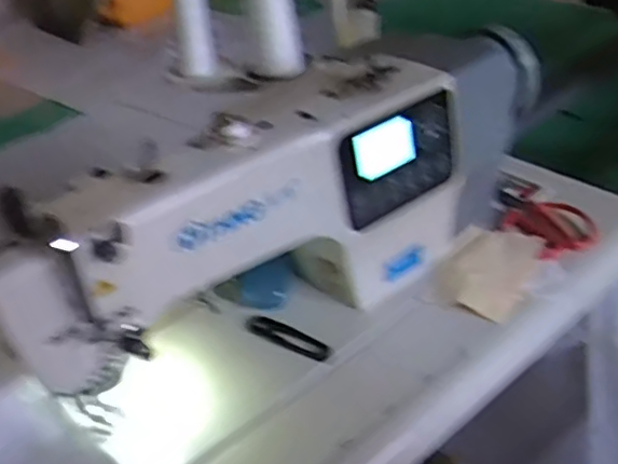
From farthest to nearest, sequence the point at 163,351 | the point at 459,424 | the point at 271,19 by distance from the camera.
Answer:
the point at 271,19 > the point at 163,351 > the point at 459,424

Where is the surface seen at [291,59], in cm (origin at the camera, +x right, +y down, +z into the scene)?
(-2.7, -26.4, 100.6)

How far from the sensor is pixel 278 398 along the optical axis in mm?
644

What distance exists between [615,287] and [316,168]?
0.59m

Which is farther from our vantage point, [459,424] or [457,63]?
[457,63]

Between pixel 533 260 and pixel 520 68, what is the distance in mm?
219

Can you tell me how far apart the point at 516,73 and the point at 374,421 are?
418 millimetres

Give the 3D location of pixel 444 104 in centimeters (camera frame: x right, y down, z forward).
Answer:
(13.6, -12.8, 65.8)

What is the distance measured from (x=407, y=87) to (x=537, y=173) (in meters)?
0.34

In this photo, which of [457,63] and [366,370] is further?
[457,63]

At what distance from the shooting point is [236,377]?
664 millimetres

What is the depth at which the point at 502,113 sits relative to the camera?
2.544ft

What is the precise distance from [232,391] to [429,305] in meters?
0.22

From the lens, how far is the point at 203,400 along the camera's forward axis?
0.65m

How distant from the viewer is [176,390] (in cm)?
65.3

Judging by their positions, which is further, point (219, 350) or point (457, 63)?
point (457, 63)

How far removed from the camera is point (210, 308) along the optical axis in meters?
0.73

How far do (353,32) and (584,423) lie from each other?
652mm

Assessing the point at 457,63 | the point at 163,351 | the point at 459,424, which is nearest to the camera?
the point at 459,424

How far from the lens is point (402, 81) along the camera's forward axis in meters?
0.64

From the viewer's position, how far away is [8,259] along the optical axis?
46.2 centimetres

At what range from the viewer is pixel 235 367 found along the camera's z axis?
67.3 centimetres

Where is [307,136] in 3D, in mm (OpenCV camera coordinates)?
(-1, -84, 578)
